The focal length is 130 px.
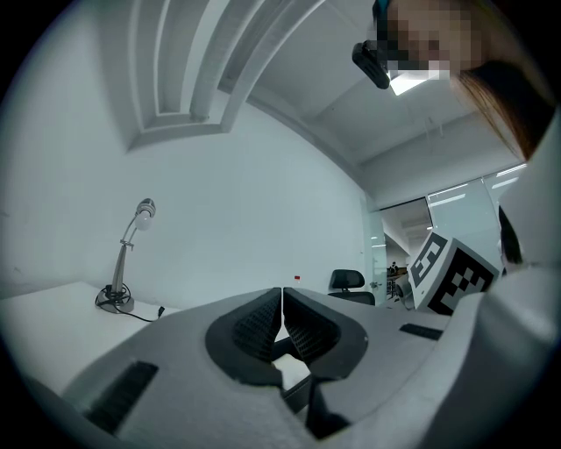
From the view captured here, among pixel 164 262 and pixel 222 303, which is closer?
pixel 222 303

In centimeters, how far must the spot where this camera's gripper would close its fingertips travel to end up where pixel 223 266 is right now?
63.4

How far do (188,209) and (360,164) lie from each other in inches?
133.63

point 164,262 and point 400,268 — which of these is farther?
point 400,268

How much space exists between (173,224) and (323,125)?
264.4 centimetres

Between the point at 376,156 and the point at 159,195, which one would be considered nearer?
the point at 159,195

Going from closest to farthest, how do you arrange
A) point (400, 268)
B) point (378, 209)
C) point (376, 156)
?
point (378, 209), point (376, 156), point (400, 268)

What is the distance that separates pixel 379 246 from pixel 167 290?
2626 mm

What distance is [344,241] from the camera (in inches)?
52.97

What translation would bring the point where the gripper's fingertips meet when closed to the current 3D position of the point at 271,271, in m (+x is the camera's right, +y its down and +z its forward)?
(-0.068, 0.240, 0.679)

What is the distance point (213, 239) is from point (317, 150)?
1496 millimetres

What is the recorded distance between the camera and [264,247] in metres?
0.80

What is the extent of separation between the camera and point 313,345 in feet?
0.20

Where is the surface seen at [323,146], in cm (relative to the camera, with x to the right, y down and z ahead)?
(70.0, -126.5, 193.0)

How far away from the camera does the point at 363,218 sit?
70.26 inches

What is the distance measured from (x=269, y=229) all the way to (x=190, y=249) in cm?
46.9

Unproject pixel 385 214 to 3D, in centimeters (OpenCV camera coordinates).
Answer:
(298.0, -27.8, 321.1)

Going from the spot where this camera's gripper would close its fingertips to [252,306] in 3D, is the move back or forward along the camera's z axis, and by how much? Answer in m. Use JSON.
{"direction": "back", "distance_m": 0.037}

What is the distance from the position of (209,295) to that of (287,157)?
117.3 centimetres

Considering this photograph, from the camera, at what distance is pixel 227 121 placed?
0.73 m

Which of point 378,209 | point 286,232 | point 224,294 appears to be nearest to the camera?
point 224,294

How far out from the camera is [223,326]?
0.05m

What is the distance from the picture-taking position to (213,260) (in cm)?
61.8

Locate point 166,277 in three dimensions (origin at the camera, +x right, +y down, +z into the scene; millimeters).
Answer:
(-529, 247, 472)

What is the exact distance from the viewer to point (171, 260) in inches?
19.86

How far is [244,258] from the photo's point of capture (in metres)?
0.71

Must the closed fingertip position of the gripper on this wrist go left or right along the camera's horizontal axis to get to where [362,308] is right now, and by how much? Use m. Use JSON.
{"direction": "right", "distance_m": 0.038}
